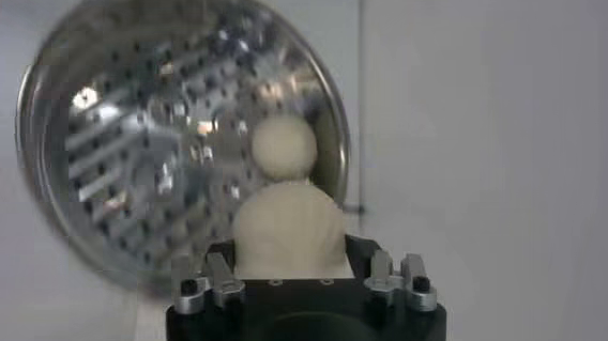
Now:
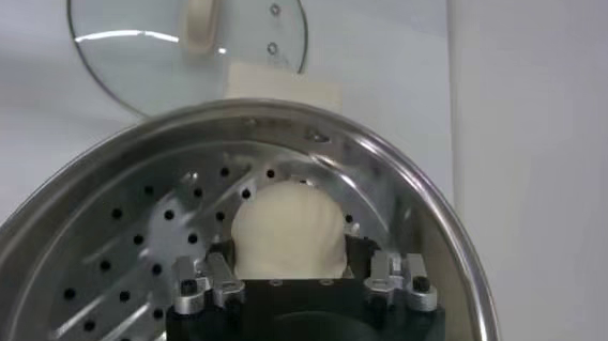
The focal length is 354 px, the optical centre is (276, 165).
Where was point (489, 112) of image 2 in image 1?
[384, 61]
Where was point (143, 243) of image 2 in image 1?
[133, 78]
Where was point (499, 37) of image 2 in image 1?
[392, 8]
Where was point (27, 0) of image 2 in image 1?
out of view
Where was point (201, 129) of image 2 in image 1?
[174, 1]
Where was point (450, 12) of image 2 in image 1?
out of view
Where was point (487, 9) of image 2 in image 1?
out of view
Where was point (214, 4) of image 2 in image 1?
out of view
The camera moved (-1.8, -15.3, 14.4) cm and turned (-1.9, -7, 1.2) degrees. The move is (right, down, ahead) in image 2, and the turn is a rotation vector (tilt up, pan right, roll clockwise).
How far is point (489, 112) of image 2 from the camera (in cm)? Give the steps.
Same point in image 1: (384, 61)
Lens distortion: small
With the camera's turn undone = (384, 61) rotated by (1.9, 7, -1.2) degrees = (432, 40)
Disparity in y = 40 - 112 = -72 px
Pixels from centre = 40 - 165 = -125 px
Depth = (focal length × move down - pixels from centre × move ahead) / disparity = (354 × (-15.3) - (-125) × 14.4) / (-72) = (-5416.2 - (-1800)) / (-72) = -3616.2 / (-72) = 50.2 cm
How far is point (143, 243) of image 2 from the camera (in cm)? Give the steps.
Same point in image 1: (133, 78)
Lens distortion: small
With the camera's turn undone = (133, 78) rotated by (1.9, 7, -1.2) degrees = (178, 72)
Disparity in y = 72 - 243 = -171 px
Pixels from centre = 72 - 165 = -93 px
Depth = (focal length × move down - pixels from centre × move ahead) / disparity = (354 × (-15.3) - (-93) × 14.4) / (-171) = (-5416.2 - (-1339.2)) / (-171) = -4077 / (-171) = 23.8 cm
